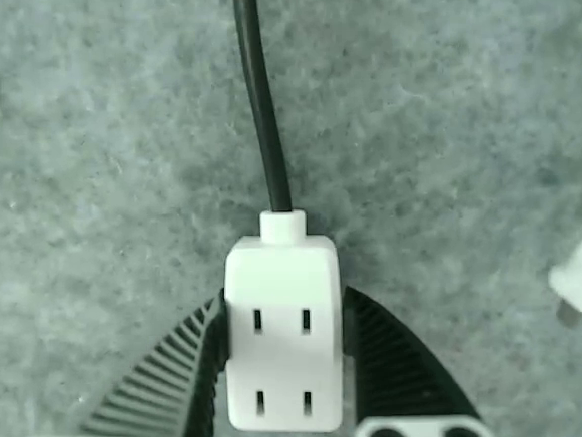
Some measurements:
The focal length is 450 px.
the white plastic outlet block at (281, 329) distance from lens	108mm
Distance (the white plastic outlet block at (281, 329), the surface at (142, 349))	46mm
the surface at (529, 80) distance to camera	107mm
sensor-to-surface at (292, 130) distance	112mm
